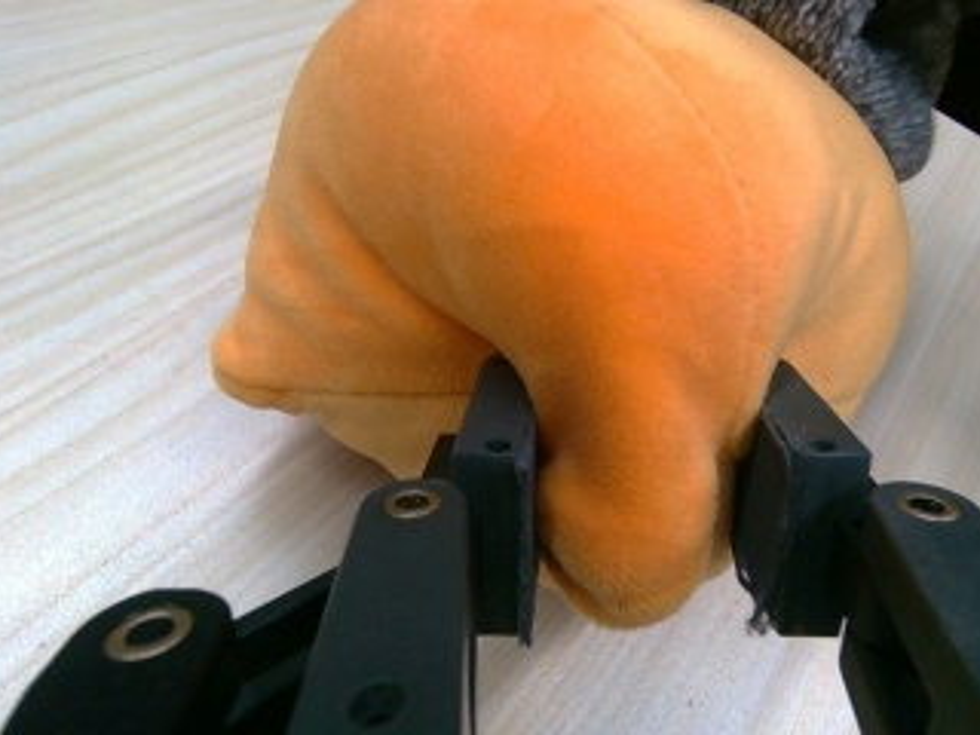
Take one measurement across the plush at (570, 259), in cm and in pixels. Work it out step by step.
Actual size: about 7.6 cm
Edges: (293, 89), (767, 381)
Apparent size = sqrt((767 - 293)^2 + (381 - 89)^2) = 557 px
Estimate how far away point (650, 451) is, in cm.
7.8
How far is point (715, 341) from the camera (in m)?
0.079
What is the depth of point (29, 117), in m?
0.194
